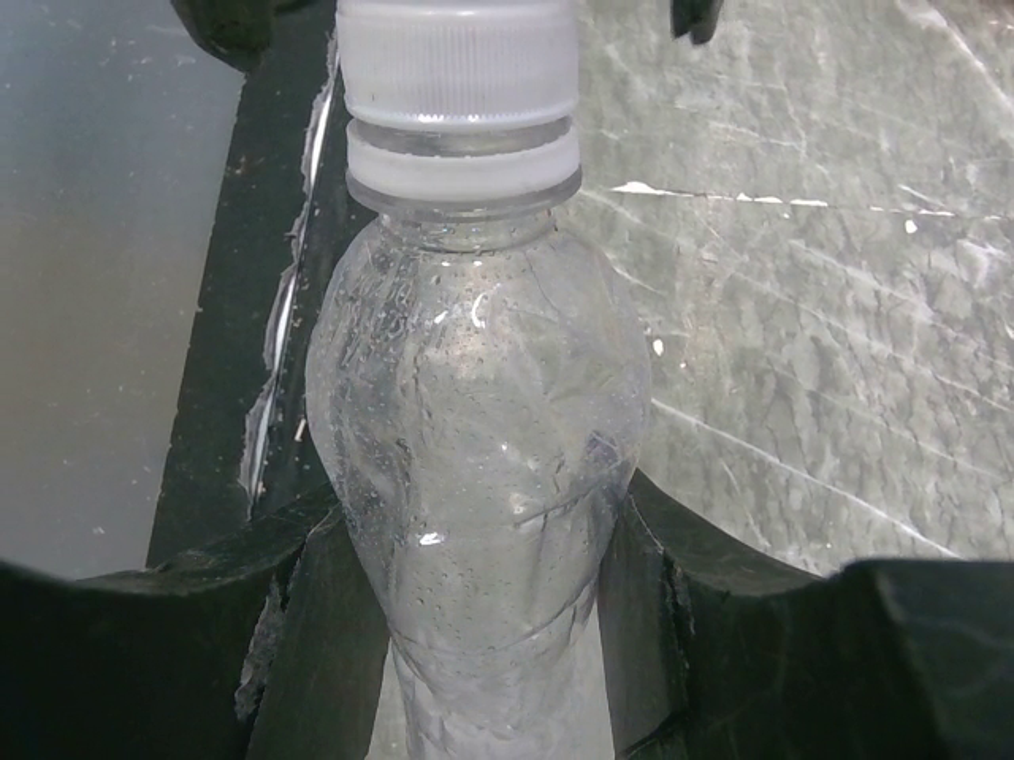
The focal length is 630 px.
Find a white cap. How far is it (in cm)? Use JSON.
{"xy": [428, 64], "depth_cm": 6.8}
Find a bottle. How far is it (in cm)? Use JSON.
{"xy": [477, 364], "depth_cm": 8.3}
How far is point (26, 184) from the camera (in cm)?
37.1
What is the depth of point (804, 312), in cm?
31.3
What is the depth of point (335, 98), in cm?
35.9
